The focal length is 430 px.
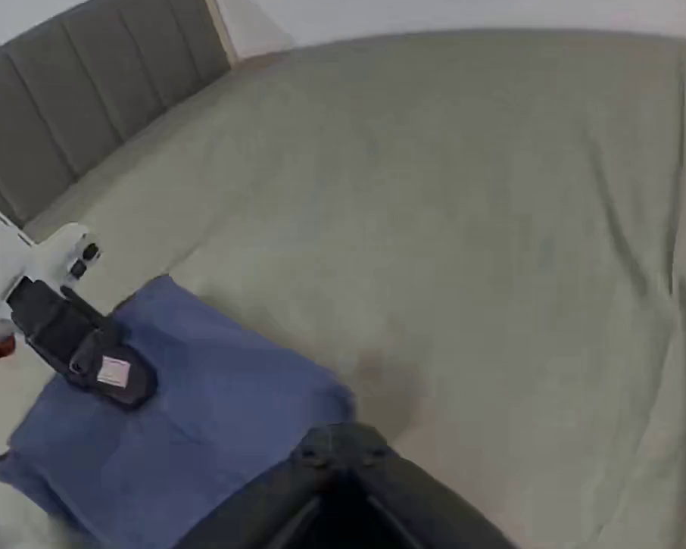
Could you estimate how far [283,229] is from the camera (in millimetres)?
479

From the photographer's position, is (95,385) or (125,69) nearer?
(95,385)

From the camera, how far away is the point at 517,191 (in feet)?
1.391

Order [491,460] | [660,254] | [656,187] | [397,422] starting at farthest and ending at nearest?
[656,187]
[660,254]
[397,422]
[491,460]

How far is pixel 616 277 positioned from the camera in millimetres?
316

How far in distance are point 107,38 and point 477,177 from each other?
0.924 metres

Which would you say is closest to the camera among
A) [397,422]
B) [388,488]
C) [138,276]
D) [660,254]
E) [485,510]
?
[388,488]

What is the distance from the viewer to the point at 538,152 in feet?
1.532

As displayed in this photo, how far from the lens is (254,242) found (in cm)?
47.6

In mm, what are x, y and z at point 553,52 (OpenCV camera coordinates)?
(407, -420, 689)

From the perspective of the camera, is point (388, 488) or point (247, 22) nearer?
point (388, 488)

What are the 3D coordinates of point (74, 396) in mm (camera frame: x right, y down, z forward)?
(-198, 93, 271)

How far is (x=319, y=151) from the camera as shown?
59.7 cm

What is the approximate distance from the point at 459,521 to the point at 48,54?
3.462 feet

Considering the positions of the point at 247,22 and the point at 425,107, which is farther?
the point at 247,22

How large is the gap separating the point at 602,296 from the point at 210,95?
3.268 ft

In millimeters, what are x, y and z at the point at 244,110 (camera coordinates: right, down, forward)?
(-198, -328, 811)

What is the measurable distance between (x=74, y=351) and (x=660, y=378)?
1.330 ft

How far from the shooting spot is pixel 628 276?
0.314 metres

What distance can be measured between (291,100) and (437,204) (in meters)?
0.478

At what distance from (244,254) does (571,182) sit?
366 millimetres

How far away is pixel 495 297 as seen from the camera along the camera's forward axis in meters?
0.340

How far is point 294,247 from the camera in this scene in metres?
0.451
